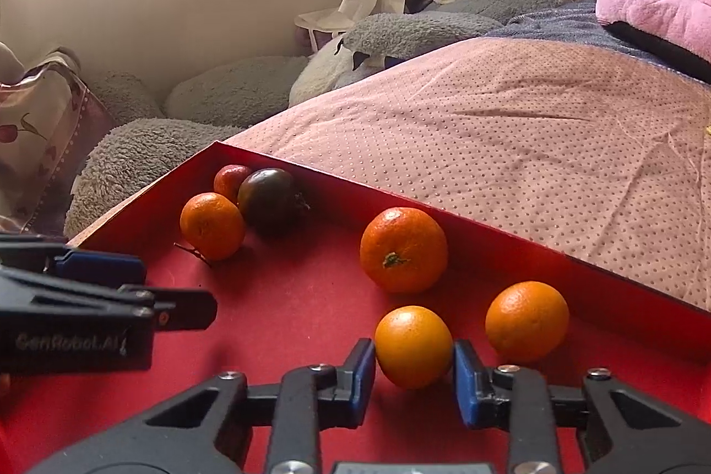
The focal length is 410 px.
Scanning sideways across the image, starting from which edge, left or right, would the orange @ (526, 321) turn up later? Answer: Left.
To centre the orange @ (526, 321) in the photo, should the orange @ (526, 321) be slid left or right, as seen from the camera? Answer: Left.
